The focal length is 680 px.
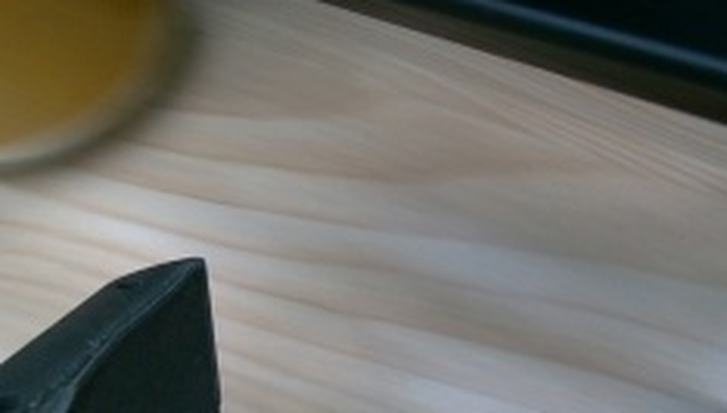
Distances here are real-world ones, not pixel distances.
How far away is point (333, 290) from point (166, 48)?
74 millimetres

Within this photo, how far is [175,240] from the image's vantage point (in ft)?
0.417

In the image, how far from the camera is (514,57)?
0.138 m

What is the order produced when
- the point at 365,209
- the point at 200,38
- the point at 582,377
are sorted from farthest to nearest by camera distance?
the point at 200,38 > the point at 365,209 > the point at 582,377

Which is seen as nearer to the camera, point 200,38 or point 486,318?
point 486,318

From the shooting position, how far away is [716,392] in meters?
0.094

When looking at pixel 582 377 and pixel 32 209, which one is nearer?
pixel 582 377

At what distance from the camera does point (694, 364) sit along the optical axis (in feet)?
0.317

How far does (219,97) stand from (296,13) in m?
0.028

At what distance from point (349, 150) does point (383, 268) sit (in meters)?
0.027

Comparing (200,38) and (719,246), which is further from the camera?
(200,38)

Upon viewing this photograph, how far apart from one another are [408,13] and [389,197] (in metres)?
0.045

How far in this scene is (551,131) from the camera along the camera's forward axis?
0.126m

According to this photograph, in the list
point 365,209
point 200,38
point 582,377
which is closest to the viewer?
point 582,377

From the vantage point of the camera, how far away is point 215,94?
0.482ft

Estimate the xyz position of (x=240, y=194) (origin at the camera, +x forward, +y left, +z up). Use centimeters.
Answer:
(13.1, 2.2, 0.2)

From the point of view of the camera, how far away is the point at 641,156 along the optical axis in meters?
0.119

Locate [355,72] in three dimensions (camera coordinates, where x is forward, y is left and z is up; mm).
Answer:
(144, 1, 28)

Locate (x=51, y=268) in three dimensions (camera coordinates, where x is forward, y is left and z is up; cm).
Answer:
(12.9, 5.5, -1.1)

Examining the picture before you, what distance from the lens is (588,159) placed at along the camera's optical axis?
0.398ft

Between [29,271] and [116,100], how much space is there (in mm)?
35

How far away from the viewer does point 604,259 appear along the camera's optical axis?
10.9 centimetres
